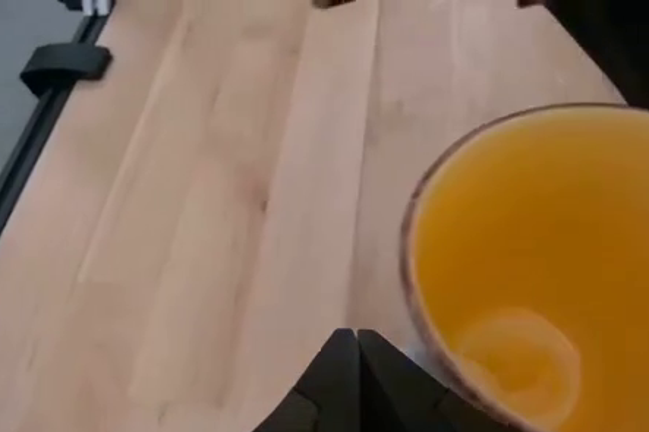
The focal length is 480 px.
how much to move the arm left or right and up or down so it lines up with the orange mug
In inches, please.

Right by 2.6 in, up by 0.8 in

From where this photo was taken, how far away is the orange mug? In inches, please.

5.1 in

